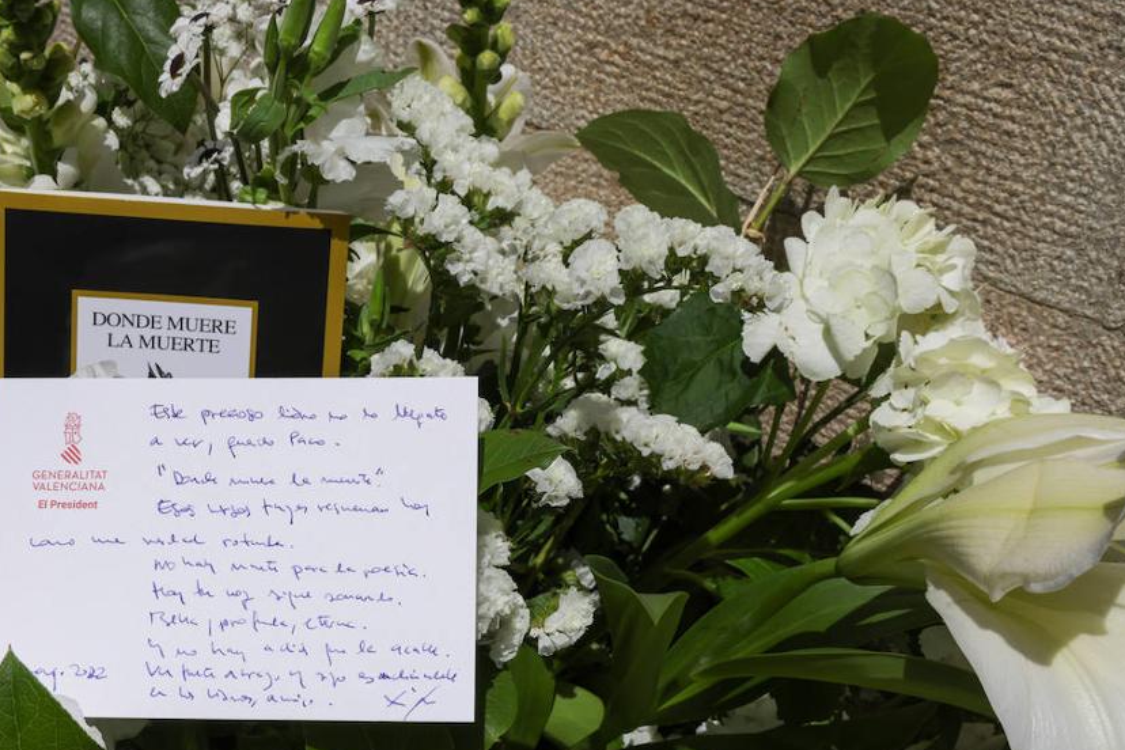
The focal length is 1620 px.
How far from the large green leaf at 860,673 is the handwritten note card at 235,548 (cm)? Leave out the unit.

21.7

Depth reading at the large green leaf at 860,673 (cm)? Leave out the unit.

55.2

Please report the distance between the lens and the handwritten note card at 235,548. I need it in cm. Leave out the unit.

55.4

